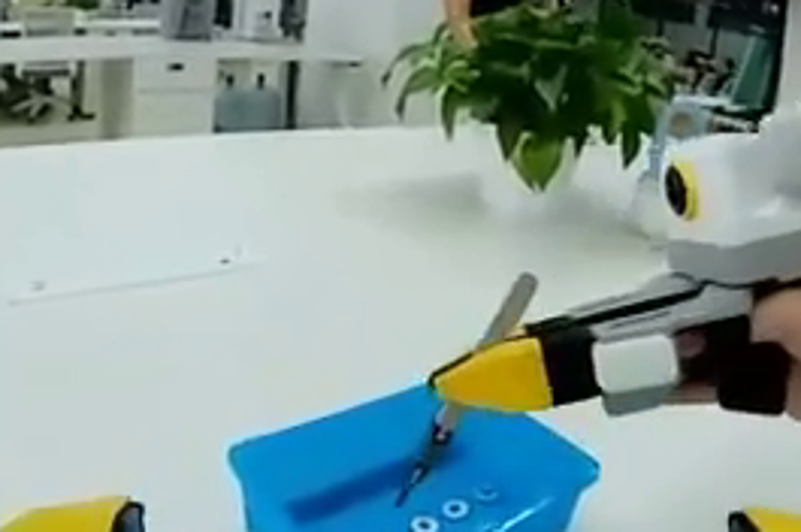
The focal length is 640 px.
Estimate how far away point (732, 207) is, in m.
0.24
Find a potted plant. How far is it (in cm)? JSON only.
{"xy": [572, 77], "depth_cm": 79.8}
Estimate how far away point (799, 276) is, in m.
0.23
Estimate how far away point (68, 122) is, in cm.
416.8
